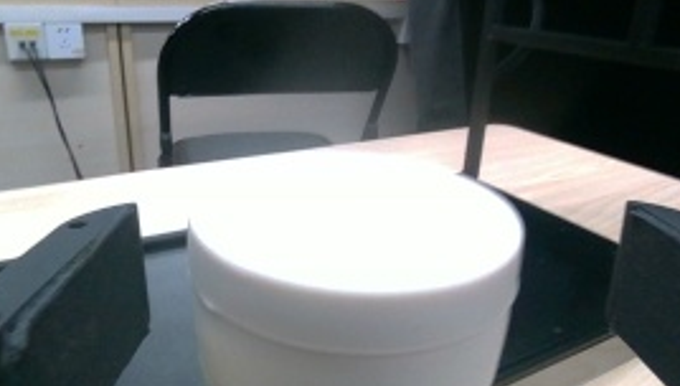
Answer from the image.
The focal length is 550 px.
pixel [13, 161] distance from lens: 1.4 m
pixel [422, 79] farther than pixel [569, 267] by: 1.2 m
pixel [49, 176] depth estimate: 1.4 m
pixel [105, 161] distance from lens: 1.5 m
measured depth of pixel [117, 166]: 1.5 m
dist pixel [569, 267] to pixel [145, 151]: 1.4 m
